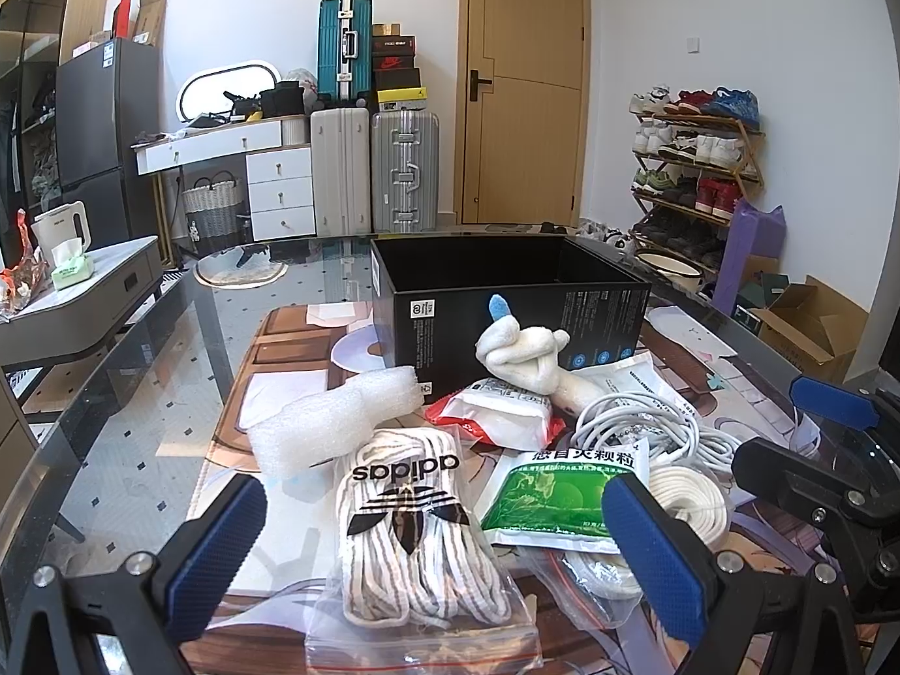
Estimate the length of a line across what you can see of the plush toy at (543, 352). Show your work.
Physical size ≈ 3.5 cm
Edges: (524, 389), (555, 331)
Apparent size = √((555 − 524)² + (389 − 331)²) = 66 px
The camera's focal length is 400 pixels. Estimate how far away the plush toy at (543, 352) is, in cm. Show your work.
Distance from the camera = focal length × physical size ÷ apparent size = 400 × 3.5 ÷ 66 = 21.2 cm
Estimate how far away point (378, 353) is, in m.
0.30
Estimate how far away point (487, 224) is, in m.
2.61
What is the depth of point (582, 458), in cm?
17.1
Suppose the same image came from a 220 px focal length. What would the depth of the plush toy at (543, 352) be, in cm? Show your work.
Distance from the camera = focal length × physical size ÷ apparent size = 220 × 3.5 ÷ 66 = 11.7 cm
